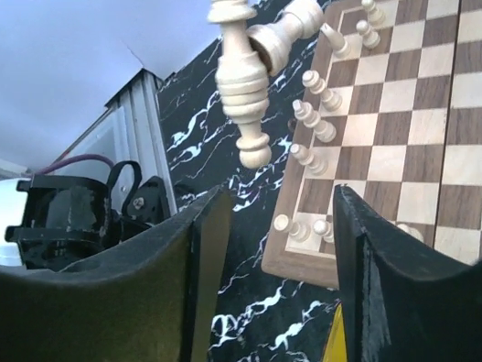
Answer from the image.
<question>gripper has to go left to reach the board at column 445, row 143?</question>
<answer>nope</answer>
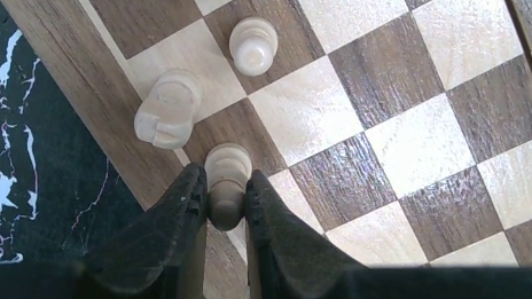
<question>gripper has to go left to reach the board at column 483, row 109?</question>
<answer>nope</answer>
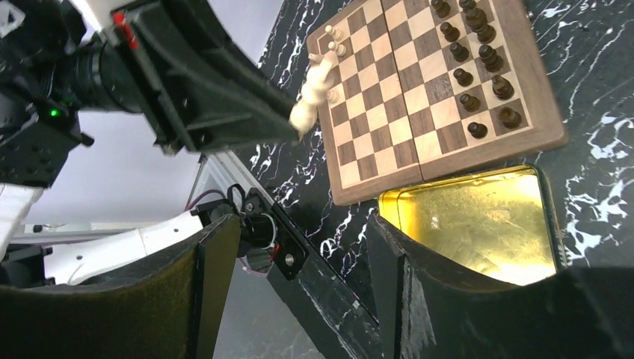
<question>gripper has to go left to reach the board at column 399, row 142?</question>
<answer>nope</answer>
